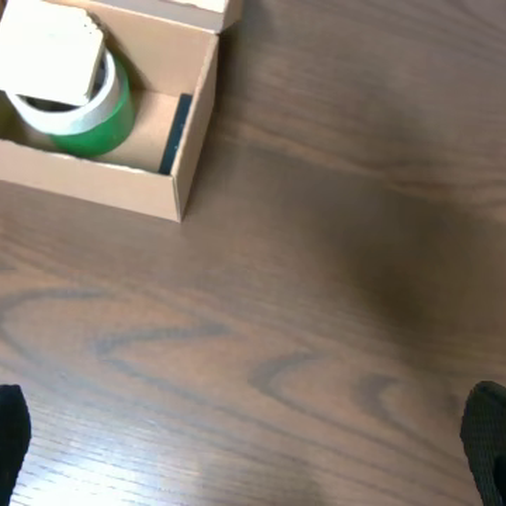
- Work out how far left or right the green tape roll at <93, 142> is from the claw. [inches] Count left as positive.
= 5.3
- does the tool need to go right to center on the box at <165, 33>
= No.
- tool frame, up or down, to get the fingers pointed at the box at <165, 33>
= up
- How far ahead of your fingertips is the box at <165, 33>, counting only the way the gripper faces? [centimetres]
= 34.8
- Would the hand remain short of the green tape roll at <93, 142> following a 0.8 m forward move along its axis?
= No.
